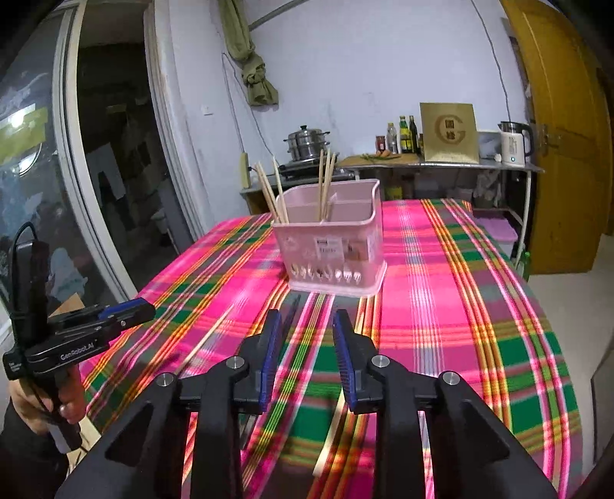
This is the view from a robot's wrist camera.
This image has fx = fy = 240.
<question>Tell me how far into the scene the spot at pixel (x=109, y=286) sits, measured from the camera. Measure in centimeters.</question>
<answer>The camera is 81.2cm from the spot at pixel (x=109, y=286).</answer>
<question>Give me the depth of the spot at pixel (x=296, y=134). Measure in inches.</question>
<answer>I'd estimate 51.4in.</answer>
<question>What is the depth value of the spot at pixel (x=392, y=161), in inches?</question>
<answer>42.8in or so.</answer>
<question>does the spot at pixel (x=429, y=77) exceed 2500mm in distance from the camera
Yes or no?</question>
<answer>No</answer>
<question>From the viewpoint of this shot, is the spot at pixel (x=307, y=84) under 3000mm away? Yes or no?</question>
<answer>Yes</answer>
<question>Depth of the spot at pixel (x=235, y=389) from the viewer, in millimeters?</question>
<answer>67mm or so.</answer>
